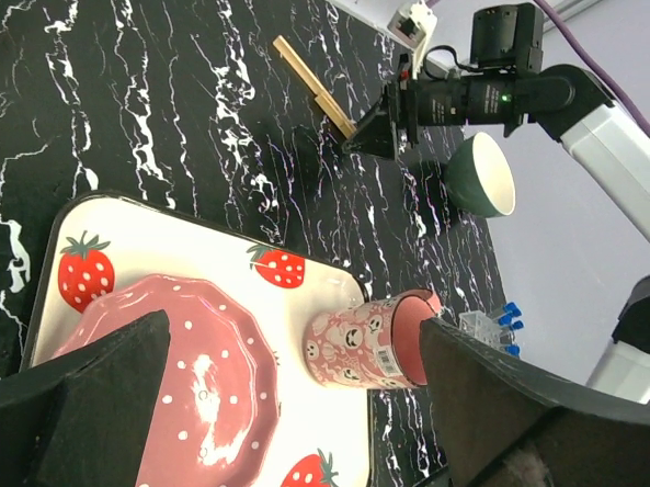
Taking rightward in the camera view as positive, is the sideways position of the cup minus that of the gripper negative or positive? Positive
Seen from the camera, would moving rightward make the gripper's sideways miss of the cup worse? No
